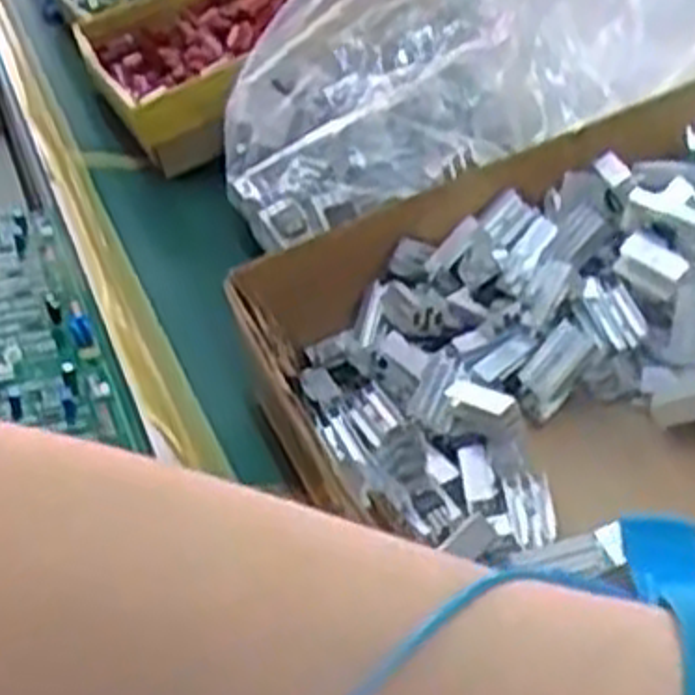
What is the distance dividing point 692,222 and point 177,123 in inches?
15.56

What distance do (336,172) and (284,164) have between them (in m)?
0.05

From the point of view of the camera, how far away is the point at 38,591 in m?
0.22

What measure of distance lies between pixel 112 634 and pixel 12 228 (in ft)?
1.79

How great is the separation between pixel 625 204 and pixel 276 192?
8.18 inches

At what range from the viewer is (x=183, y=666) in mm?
230

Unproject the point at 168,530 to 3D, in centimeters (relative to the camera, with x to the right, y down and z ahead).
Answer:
(-3.3, 3.3, 22.7)

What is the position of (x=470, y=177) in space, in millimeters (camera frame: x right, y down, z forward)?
(56, -77, 553)

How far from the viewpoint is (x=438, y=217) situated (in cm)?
54.6

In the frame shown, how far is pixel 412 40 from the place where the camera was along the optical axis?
66.3cm

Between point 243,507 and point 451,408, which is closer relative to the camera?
point 243,507

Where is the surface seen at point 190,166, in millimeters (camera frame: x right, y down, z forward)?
(-103, -119, 803)

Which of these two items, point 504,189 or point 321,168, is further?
point 321,168

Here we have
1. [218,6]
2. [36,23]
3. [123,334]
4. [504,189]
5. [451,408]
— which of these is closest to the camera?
[451,408]

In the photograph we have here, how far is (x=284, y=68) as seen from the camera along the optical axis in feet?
2.24

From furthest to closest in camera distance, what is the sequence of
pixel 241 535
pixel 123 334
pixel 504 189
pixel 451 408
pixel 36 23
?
pixel 36 23 → pixel 123 334 → pixel 504 189 → pixel 451 408 → pixel 241 535

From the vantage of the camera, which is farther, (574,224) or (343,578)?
(574,224)

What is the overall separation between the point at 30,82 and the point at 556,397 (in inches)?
26.59

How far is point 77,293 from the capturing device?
2.160 feet

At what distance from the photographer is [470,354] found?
1.642 feet

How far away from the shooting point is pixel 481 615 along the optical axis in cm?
22.1

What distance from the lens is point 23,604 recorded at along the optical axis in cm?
22.0

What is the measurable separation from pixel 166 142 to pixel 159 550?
0.59 m
